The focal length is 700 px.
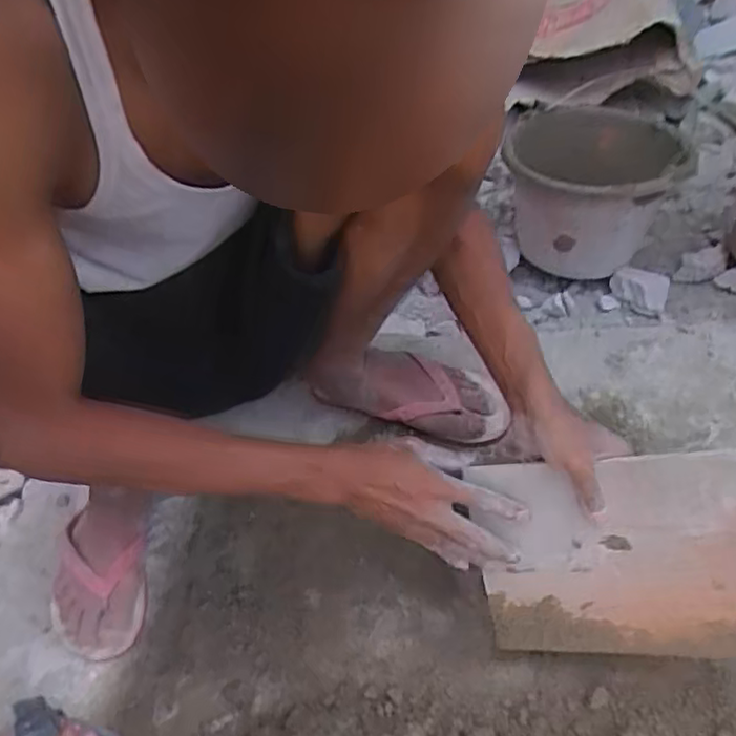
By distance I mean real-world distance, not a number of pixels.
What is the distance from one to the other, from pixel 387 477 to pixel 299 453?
8.2 cm

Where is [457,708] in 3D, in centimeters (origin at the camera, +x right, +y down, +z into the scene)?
(9.0, 34.2, 69.8)

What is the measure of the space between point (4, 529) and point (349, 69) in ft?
2.60

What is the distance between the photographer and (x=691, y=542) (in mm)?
602

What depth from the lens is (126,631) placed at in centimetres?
68.6

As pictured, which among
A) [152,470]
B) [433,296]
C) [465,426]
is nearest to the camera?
[152,470]

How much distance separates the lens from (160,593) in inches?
30.34

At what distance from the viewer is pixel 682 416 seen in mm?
767

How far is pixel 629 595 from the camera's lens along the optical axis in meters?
0.64

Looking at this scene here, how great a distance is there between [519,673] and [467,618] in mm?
77

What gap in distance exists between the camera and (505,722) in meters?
0.68

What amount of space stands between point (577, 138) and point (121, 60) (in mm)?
791

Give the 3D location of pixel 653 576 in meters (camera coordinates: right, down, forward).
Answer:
(0.257, 0.188, 0.626)

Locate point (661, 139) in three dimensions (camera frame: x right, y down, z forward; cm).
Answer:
(44.1, -34.3, 105.5)

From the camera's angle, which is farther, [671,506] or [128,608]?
[128,608]

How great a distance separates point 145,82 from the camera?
1.498 ft

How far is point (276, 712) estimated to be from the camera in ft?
2.37

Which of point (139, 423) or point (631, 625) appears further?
point (631, 625)

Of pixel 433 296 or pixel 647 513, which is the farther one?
pixel 433 296

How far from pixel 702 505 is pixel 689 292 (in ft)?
1.59

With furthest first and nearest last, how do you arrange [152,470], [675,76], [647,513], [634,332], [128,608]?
[675,76]
[634,332]
[128,608]
[647,513]
[152,470]

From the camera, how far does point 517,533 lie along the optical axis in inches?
25.21

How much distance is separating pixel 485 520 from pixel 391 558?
22.6cm
